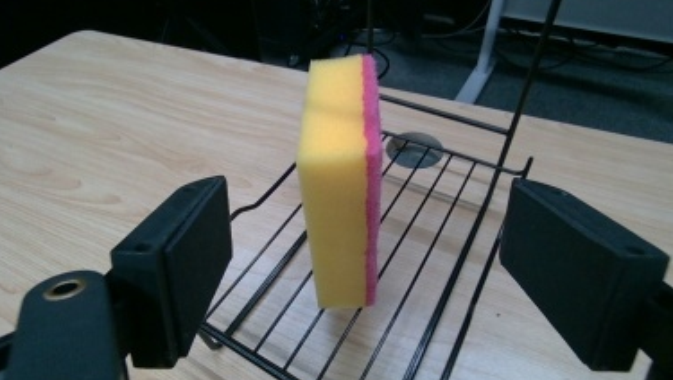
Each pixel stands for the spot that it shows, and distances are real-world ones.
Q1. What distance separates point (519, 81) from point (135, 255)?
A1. A straight line from point (519, 81) to point (135, 255) would be 172.1 centimeters long.

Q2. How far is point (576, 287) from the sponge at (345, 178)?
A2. distance from point (576, 287) to the sponge at (345, 178) is roughly 8.0 centimeters

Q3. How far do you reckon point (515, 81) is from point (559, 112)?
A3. A string stretched from point (515, 81) to point (559, 112) would measure 22.9 centimeters.

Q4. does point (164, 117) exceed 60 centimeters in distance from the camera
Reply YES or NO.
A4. NO

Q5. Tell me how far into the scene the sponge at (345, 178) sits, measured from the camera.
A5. The depth of the sponge at (345, 178) is 13.8 centimeters.

